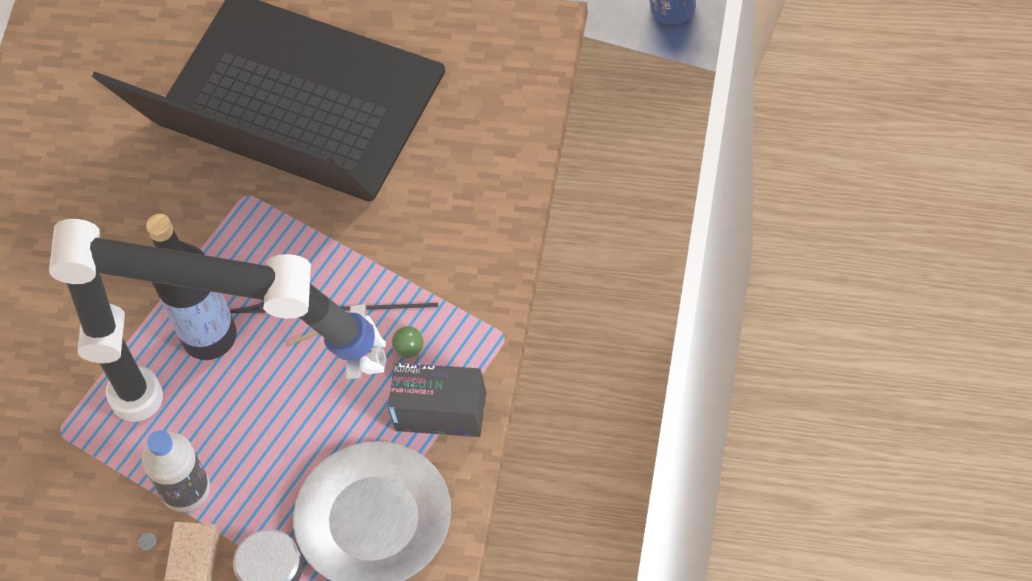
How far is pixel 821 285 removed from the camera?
378.3 centimetres

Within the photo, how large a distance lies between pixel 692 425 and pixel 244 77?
0.842 metres

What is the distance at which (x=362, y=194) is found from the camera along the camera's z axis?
3.087 meters

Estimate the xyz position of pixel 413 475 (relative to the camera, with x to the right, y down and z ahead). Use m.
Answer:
(-0.133, 0.238, 2.919)

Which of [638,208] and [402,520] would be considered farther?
[638,208]

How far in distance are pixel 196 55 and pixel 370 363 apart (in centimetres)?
65.2

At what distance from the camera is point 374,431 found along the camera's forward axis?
2965 mm

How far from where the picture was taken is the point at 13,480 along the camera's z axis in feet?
9.772

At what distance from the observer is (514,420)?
3716 millimetres

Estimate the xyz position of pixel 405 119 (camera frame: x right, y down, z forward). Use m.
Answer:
(-0.155, -0.240, 3.176)

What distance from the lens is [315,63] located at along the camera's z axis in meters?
3.235

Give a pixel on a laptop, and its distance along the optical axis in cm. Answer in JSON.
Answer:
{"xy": [295, 96], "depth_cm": 321.2}

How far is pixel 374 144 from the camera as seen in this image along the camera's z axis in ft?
10.371

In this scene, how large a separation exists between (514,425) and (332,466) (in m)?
0.816

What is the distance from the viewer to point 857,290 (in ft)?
12.376

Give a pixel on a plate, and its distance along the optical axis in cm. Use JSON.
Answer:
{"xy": [372, 513], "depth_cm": 290.5}

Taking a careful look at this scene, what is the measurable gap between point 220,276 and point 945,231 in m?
1.569

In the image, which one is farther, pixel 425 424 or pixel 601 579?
pixel 601 579
